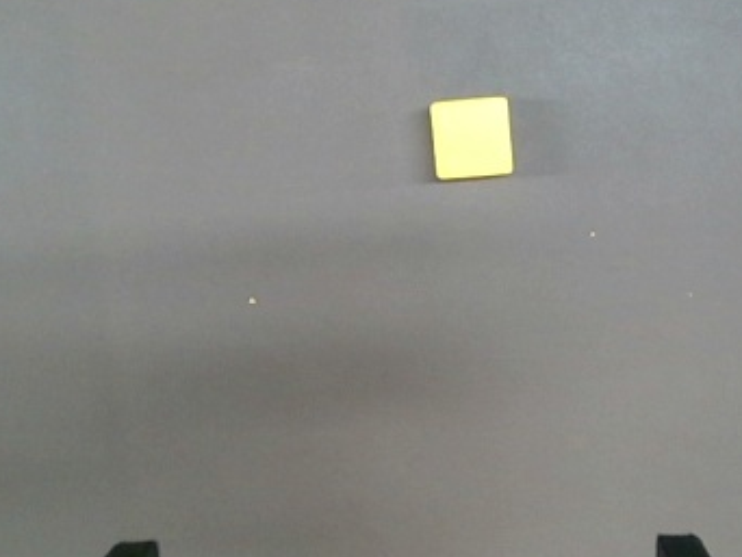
### Lateral offset direction of the block located at x=471, y=131 relative to the TCP: left or right?
Right.

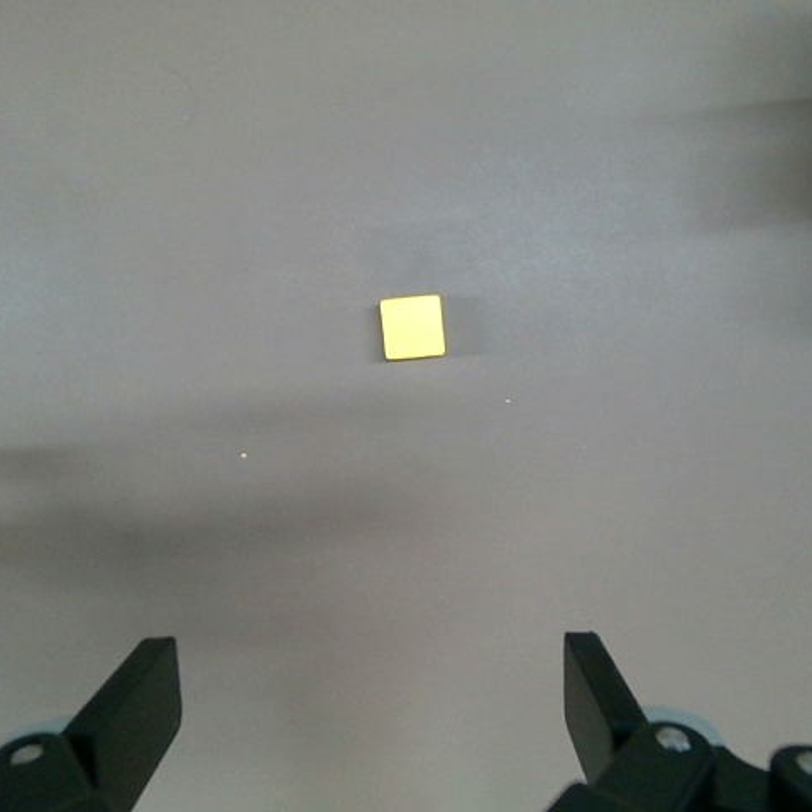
### Lateral offset direction of the block located at x=413, y=329 relative to the TCP: left or right?
Right.

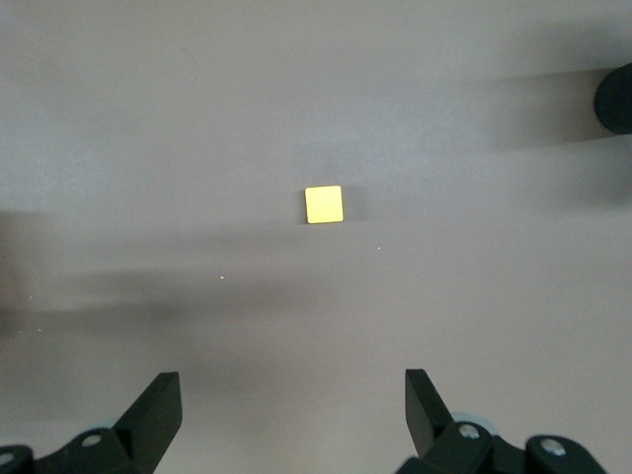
### Lateral offset direction of the block located at x=323, y=199 relative to the TCP: left or right?
Right.

